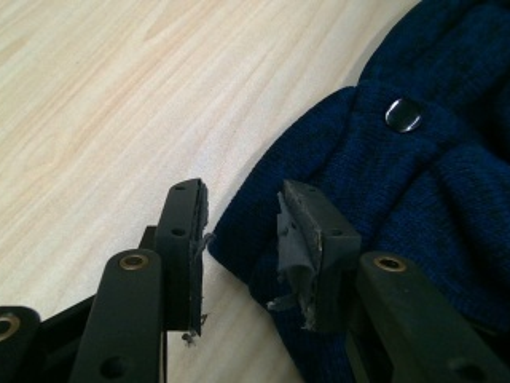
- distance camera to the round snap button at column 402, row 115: 136 millimeters
